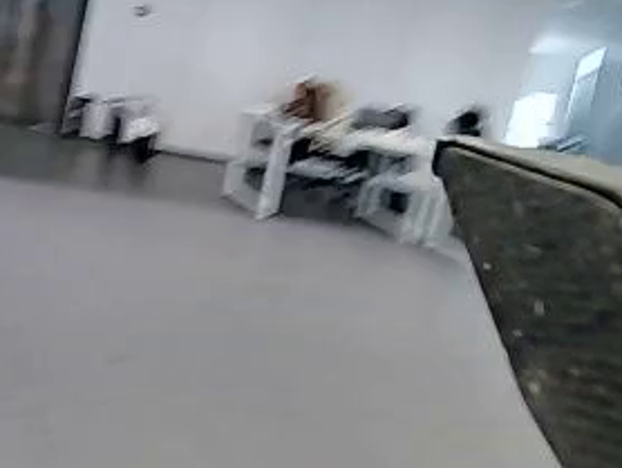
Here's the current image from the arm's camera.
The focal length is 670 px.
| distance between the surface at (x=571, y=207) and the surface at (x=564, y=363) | 16mm |
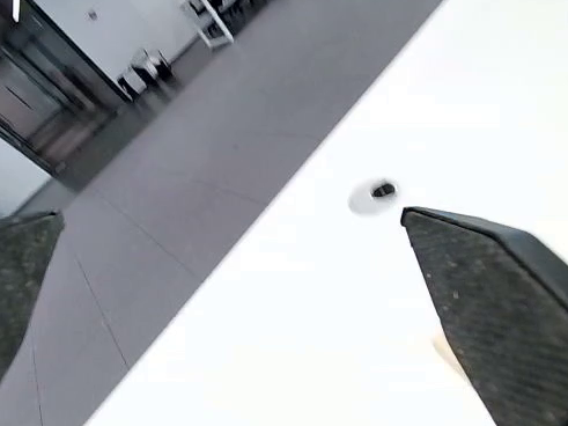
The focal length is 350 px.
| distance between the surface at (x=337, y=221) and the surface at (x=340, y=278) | 88mm |
